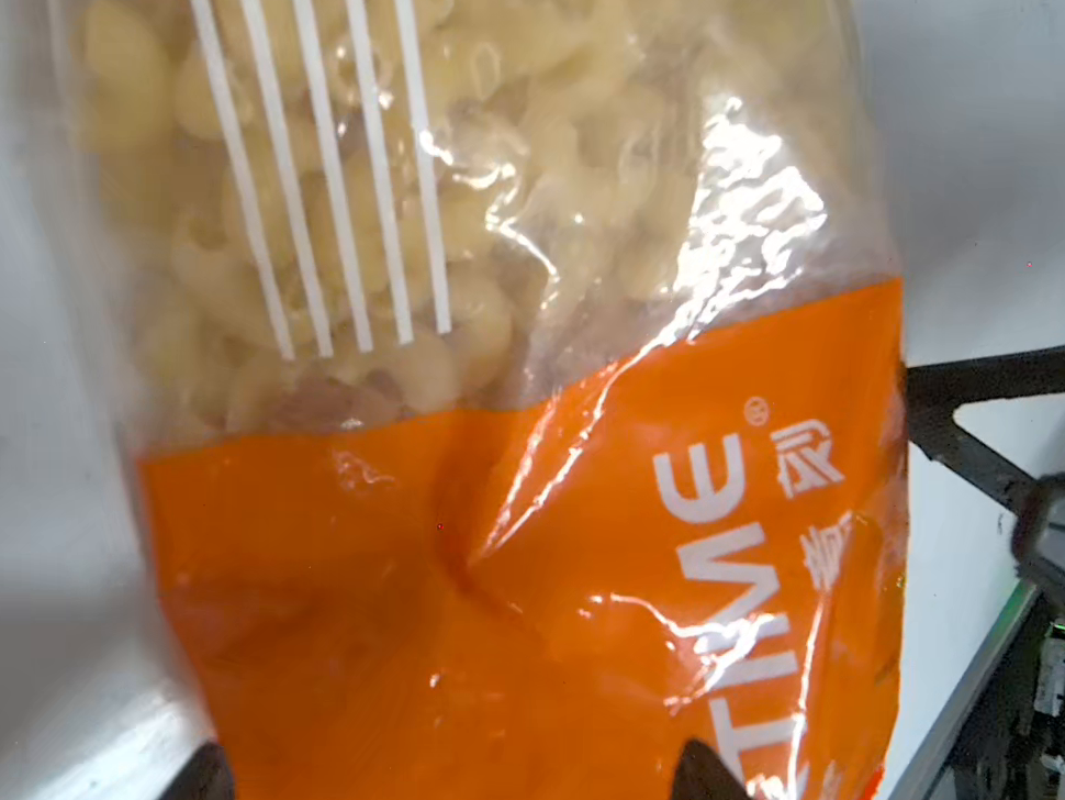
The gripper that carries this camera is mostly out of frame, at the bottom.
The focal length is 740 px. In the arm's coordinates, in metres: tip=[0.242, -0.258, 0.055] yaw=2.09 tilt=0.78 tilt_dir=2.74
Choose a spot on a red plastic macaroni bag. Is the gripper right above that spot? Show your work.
Red plastic macaroni bag: pixel (463, 191)
Going straight down, the gripper lands at: (369, 727)
Gap right in the image ~ 0.007 m
Gap up in the image ~ 0.071 m
Image right, in the arm's axes = (cos(yaw), sin(yaw)) = (cos(2.09), sin(2.09)) = (-0.496, 0.868)
Image up, in the arm's axes = (-sin(yaw), cos(yaw)) = (-0.868, -0.496)
Move = gap right * image right + gap up * image up = 0.007 * (-0.496, 0.868) + 0.071 * (-0.868, -0.496) = (-0.065, -0.029) m
New position = tip + move = (0.242, -0.258) + (-0.065, -0.029) = (0.177, -0.287) m
Distance to move = sqrt((-0.065)**2 + (-0.029)**2) = 0.071 m
Lined up (within 0.02 m)? 0.071 >= 0.02, so no
